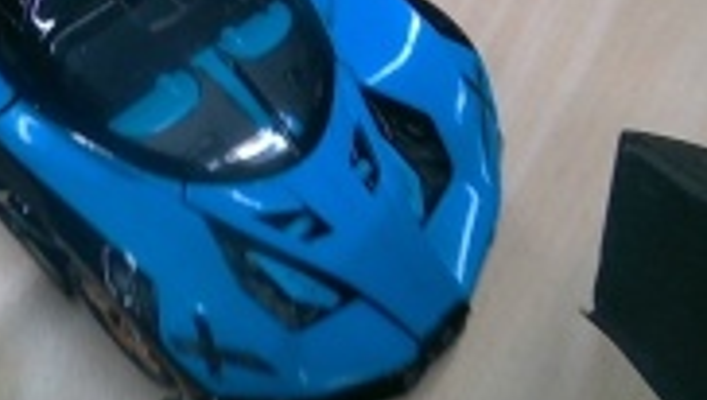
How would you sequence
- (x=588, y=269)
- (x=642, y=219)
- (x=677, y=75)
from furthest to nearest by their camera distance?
1. (x=677, y=75)
2. (x=588, y=269)
3. (x=642, y=219)

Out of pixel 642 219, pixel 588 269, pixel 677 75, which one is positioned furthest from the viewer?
pixel 677 75

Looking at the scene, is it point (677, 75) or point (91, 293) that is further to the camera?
point (677, 75)

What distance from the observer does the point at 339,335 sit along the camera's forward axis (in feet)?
0.384

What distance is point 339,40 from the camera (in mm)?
126

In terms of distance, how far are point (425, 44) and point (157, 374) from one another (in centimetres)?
6.3

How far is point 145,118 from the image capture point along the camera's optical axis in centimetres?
11.4

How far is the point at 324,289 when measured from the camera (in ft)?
0.382

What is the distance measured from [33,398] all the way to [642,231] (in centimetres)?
8.1

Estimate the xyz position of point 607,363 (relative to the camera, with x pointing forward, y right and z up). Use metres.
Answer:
(0.144, 0.039, -0.025)

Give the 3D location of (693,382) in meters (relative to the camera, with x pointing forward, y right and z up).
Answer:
(0.090, 0.032, -0.017)

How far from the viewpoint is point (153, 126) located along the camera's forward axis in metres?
0.114

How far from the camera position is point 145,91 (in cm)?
11.4

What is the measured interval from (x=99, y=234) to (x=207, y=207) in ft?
0.049

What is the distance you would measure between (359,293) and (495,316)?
32 millimetres

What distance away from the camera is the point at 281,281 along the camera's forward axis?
114 millimetres

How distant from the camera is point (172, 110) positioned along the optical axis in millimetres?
115

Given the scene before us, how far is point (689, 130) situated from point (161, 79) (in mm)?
103

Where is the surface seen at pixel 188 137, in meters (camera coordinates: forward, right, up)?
(0.115, -0.023, 0.009)

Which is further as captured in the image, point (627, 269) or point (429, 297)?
point (429, 297)

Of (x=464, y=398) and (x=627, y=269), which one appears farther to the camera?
(x=464, y=398)

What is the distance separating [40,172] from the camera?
0.109m

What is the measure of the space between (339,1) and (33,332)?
0.068 meters
